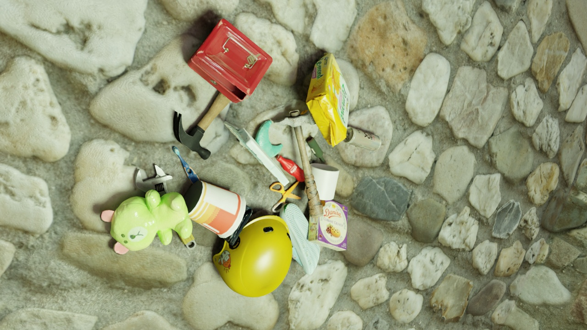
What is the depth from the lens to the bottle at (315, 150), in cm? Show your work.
Opposite edges: (308, 137), (325, 163)
Real size across the view ~ 9.6 cm
Size in pixels = sqrt((325 - 308)**2 + (163 - 137)**2) = 31 px
Focal length ~ 420 px
Depth = focal length * real size / size in pixels = 420 * 9.6 / 31 = 130.1 cm
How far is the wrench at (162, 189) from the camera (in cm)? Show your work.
Opposite edges: (135, 170), (196, 243)
Real size across the view ~ 24.3 cm
Size in pixels = sqrt((196 - 135)**2 + (243 - 170)**2) = 95 px
Depth = focal length * real size / size in pixels = 420 * 24.3 / 95 = 107.4 cm
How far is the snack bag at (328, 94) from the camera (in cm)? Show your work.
Opposite edges: (314, 64), (344, 139)
Real size across the view ~ 22.1 cm
Size in pixels = sqrt((344 - 314)**2 + (139 - 64)**2) = 81 px
Depth = focal length * real size / size in pixels = 420 * 22.1 / 81 = 114.6 cm
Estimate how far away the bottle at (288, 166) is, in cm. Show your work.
Opposite edges: (276, 155), (304, 178)
Real size across the view ~ 10.7 cm
Size in pixels = sqrt((304 - 276)**2 + (178 - 155)**2) = 36 px
Depth = focal length * real size / size in pixels = 420 * 10.7 / 36 = 124.8 cm
